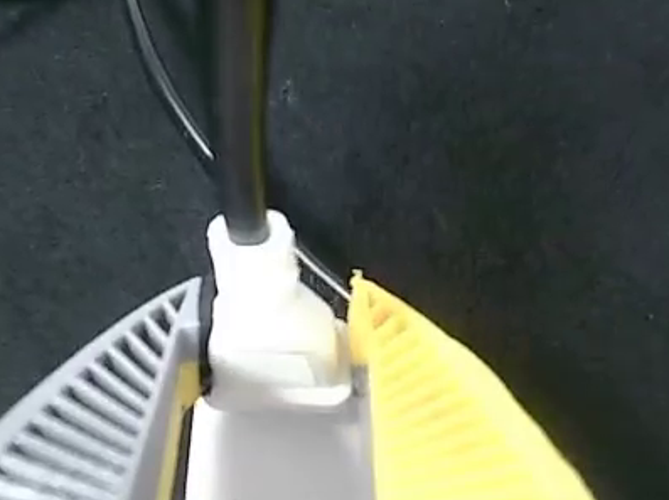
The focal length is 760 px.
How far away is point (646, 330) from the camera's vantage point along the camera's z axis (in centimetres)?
15.4

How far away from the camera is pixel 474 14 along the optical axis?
186 mm

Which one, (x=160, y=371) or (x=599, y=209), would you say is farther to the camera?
(x=599, y=209)

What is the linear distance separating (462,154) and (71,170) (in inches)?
3.51

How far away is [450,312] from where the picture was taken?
156mm

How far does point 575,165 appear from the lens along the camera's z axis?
169mm

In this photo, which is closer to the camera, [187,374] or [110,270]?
[187,374]

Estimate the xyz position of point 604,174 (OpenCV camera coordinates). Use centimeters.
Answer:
(5.7, -1.6, 16.8)

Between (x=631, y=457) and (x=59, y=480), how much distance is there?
102mm

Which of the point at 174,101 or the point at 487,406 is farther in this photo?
the point at 174,101

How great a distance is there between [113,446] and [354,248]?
81 millimetres

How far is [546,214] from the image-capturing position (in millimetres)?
164

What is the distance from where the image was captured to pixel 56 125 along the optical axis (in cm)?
17.8

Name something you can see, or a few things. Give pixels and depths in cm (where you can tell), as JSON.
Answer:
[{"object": "black cord", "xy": [236, 46]}, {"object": "white socket", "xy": [268, 463], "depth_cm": 11.9}]

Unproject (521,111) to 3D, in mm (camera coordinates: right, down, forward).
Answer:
(42, -31, 175)

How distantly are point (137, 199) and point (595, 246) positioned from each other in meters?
0.098

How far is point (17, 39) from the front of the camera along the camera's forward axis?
190 mm

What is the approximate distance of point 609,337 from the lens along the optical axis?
0.154 meters
